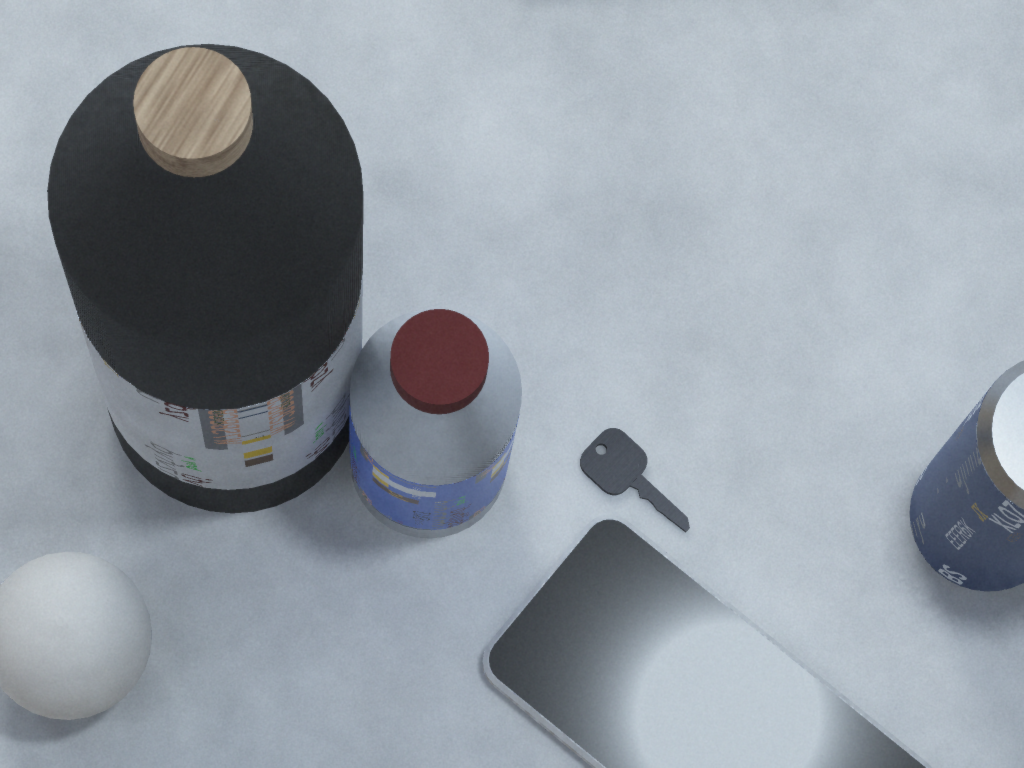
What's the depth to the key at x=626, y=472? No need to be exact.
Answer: about 113 cm
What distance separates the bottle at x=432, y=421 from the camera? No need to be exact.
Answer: about 101 cm
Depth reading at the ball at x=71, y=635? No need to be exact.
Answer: about 106 cm
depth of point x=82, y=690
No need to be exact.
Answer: about 106 cm
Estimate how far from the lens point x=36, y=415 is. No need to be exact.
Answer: about 113 cm
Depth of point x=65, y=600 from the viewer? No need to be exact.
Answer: about 106 cm
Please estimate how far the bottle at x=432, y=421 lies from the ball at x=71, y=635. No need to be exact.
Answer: about 15 cm
